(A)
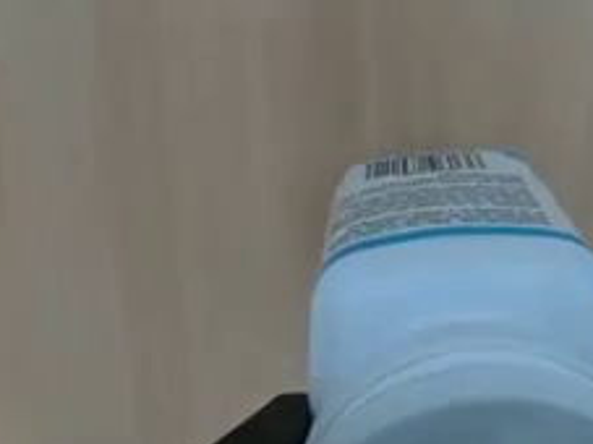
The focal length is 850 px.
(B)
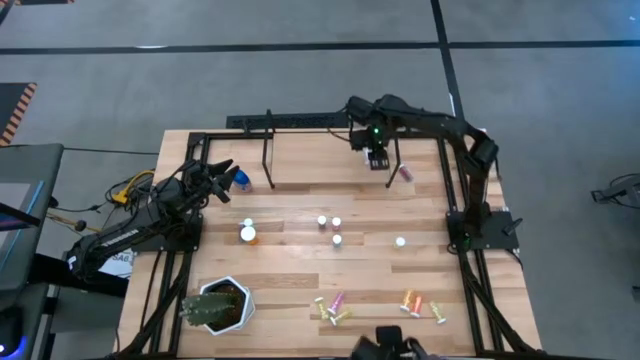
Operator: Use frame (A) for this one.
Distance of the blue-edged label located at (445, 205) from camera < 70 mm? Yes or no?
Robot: no
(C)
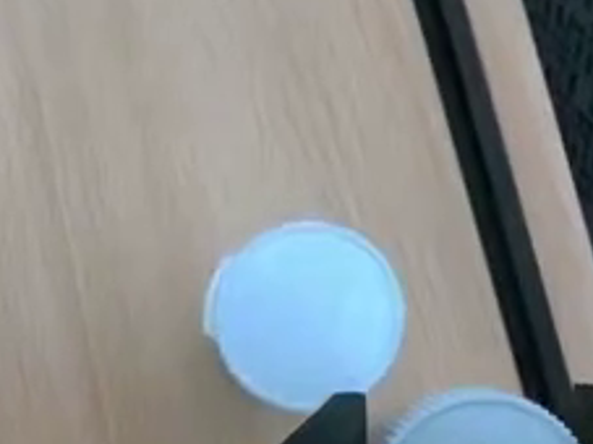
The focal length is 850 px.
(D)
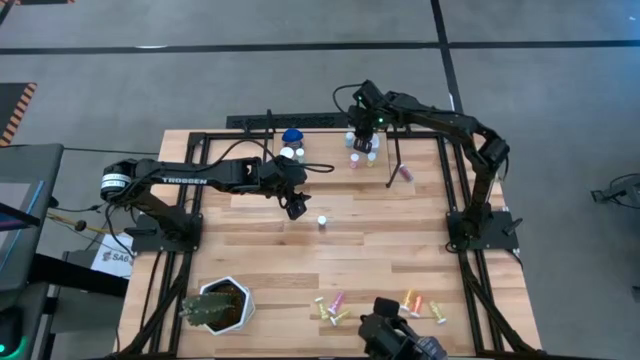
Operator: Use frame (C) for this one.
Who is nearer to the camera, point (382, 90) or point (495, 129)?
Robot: point (382, 90)
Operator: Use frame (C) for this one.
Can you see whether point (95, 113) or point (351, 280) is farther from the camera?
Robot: point (95, 113)
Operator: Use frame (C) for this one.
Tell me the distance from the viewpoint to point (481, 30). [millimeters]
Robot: 222 mm
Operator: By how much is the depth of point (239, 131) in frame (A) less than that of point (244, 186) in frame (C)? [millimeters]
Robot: 26 mm
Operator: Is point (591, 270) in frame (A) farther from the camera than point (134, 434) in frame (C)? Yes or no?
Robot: no
